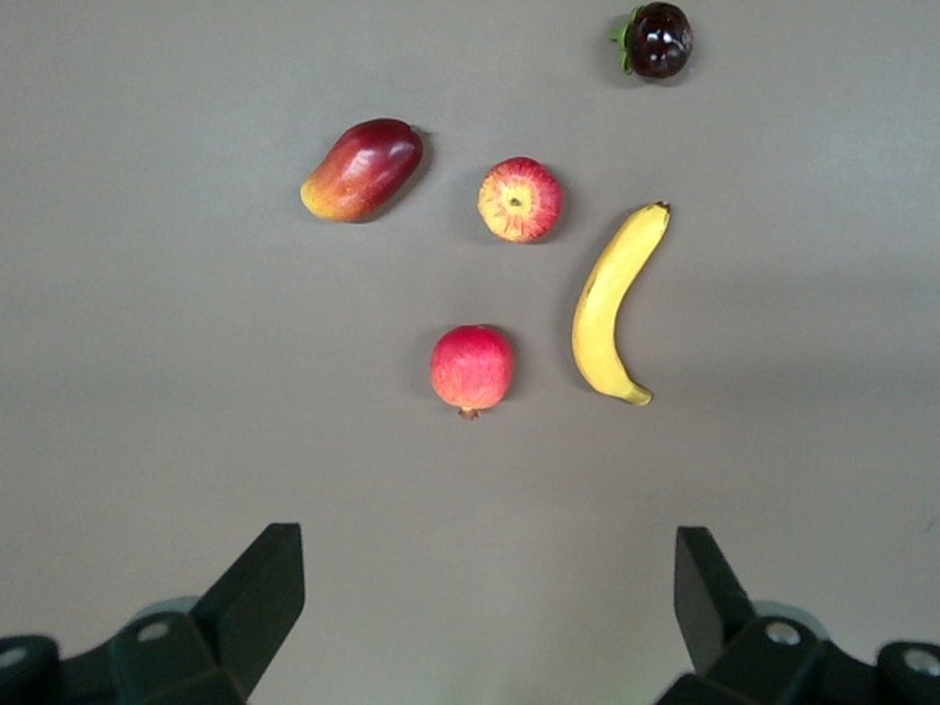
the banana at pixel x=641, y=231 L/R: Right
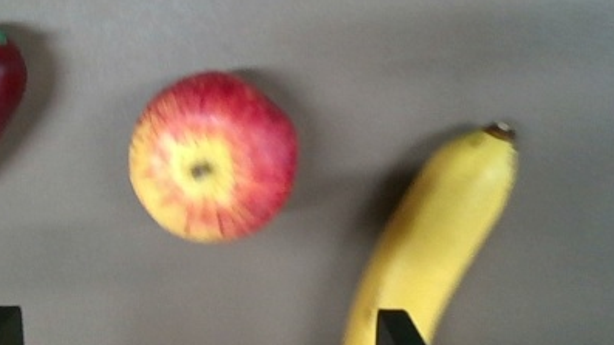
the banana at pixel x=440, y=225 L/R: Right
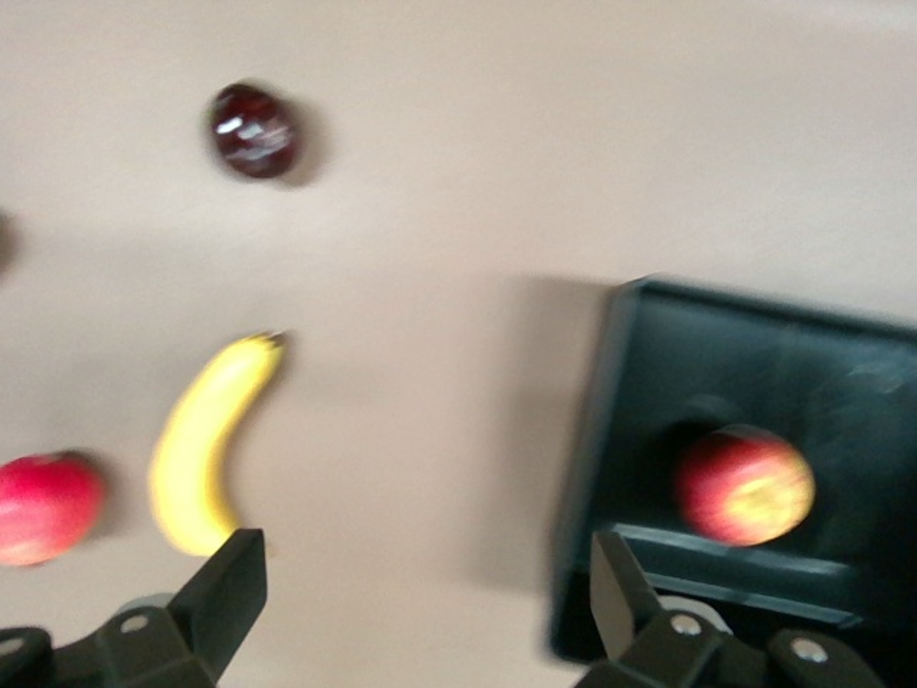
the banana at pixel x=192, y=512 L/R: Left
